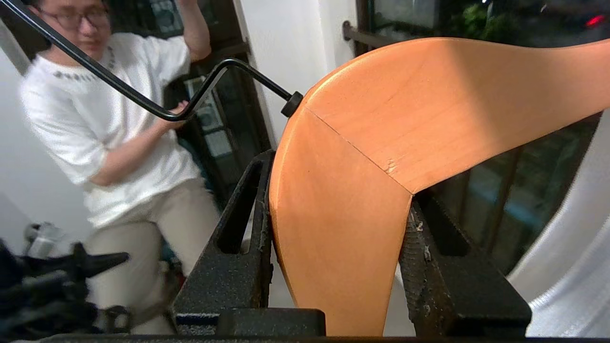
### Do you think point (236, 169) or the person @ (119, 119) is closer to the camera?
The person @ (119, 119) is nearer.

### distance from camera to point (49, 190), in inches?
50.4 inches.

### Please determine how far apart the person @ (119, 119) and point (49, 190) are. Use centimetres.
Around 55.7 centimetres, point to point.

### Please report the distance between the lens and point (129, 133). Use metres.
Maybe 1.073 metres.

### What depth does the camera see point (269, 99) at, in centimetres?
Estimated at 143.1 centimetres.

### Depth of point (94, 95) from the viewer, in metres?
Its depth is about 0.988 metres.

